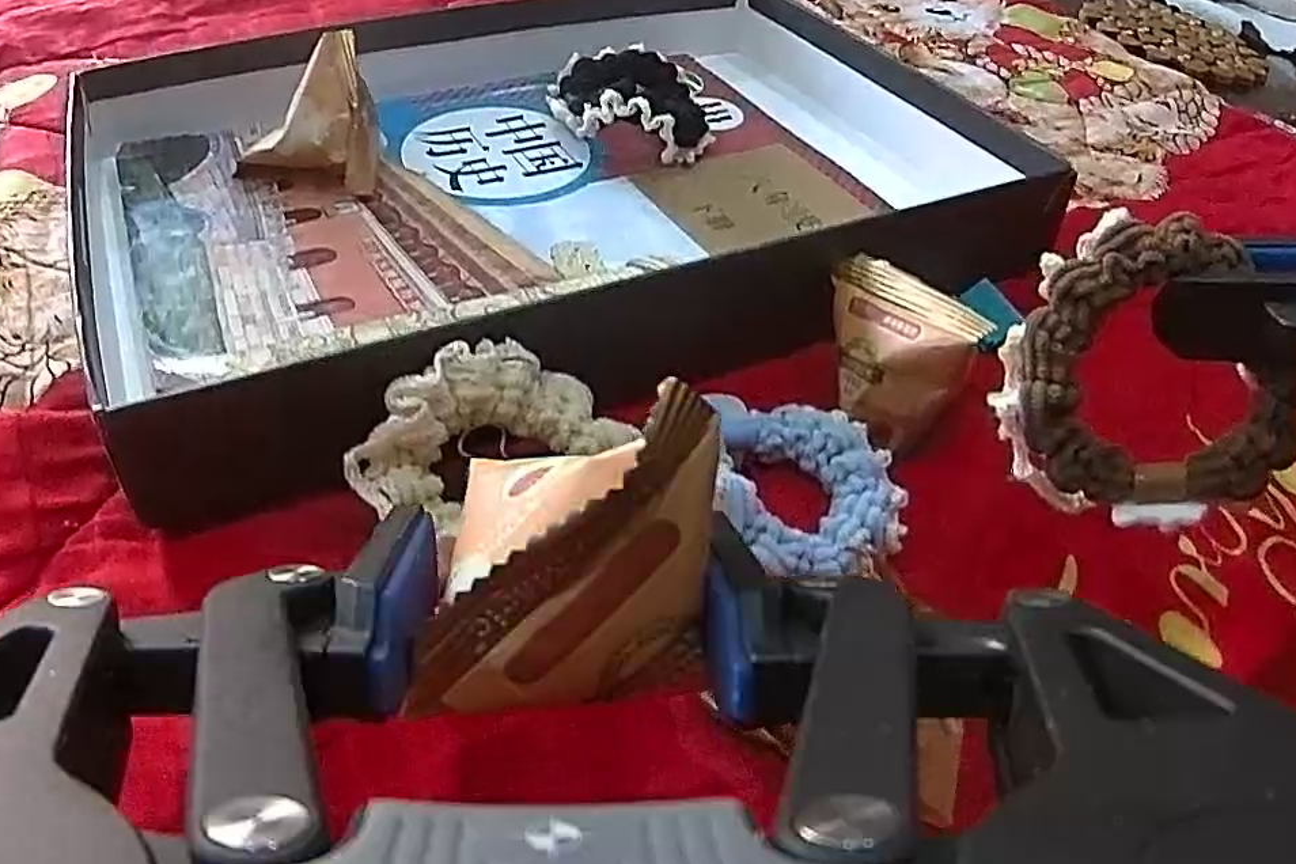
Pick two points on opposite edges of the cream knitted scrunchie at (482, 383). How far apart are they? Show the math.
Physical size ≈ 6.0 cm
Opposite edges: (353, 490), (570, 376)
Apparent size = √((570 − 353)² + (490 − 376)²) = 245 px
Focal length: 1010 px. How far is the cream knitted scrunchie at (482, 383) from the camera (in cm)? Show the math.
Depth = focal length × physical size ÷ apparent size = 1010 × 6.0 ÷ 245 = 24.7 cm
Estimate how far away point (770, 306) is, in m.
0.28
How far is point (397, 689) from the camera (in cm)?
10.9
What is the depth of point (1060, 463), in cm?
19.9
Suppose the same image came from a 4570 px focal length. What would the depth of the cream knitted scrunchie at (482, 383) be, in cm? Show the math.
Depth = focal length × physical size ÷ apparent size = 4570 × 6.0 ÷ 245 = 111.9 cm
